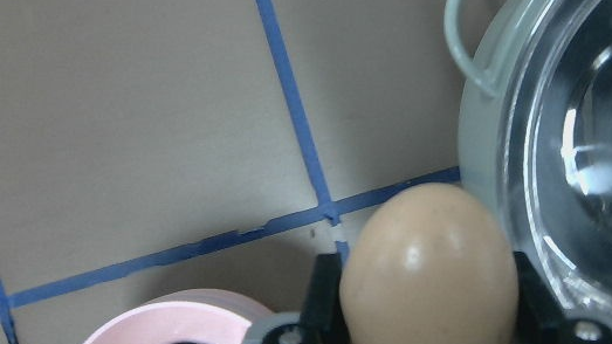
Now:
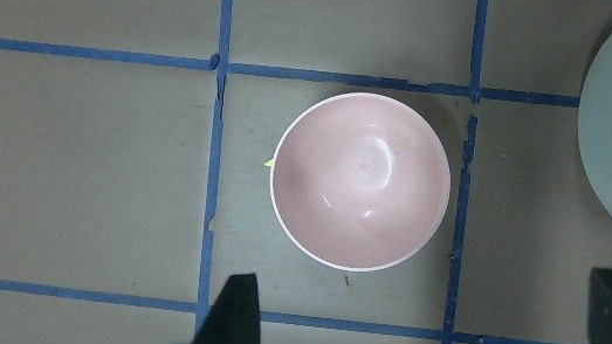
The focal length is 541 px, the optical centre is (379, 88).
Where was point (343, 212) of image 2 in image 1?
out of view
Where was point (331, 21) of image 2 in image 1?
[109, 192]
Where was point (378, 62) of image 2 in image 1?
[189, 221]
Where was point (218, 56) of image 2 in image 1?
out of view
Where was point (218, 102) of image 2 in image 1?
out of view
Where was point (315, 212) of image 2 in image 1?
out of view
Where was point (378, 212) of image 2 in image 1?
out of view
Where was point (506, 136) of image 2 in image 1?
hidden
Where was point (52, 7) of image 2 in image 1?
out of view
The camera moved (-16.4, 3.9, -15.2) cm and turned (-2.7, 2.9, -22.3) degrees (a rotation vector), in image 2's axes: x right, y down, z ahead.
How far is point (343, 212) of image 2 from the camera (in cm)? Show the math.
Match in image 1: out of view, so can't triangulate
Estimated depth ≈ 50.1 cm
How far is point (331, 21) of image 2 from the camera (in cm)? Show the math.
Match in image 1: (109, 192)
Lens distortion: small
Corrected for the turn = (109, 192) rotated by (2.7, -2.9, 22.3) degrees = (60, 51)
Disparity in x = 60 - 331 = -271 px
Pixels from centre = 60 - 379 = -319 px
Depth = (focal length × move right - pixels from centre × move ahead) / disparity = (541 × (-16.4) - (-319) × (-15.2)) / (-271) = (-8872.4 - 4848.8) / (-271) = -13721.2 / (-271) = 50.6 cm
